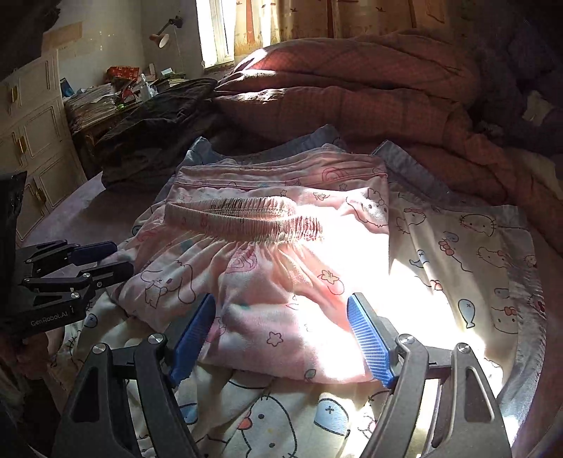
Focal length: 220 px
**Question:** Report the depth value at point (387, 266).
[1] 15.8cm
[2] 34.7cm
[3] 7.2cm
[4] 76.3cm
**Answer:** [1]

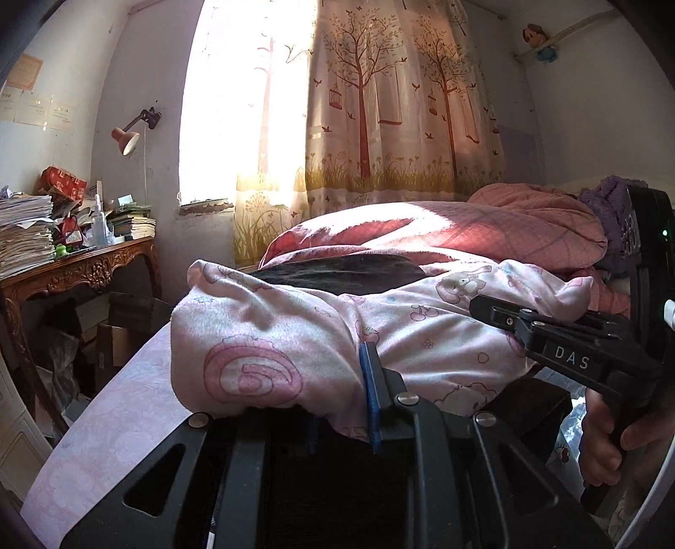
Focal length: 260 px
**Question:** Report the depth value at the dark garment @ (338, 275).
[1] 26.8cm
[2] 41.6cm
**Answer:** [1]

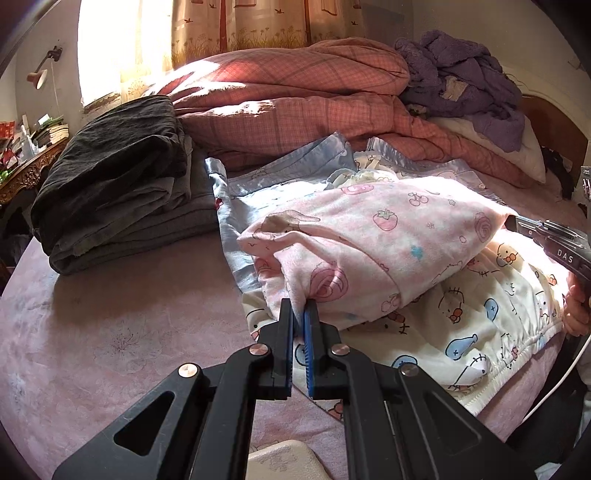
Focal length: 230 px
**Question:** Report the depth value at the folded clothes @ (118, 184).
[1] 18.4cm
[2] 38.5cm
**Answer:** [1]

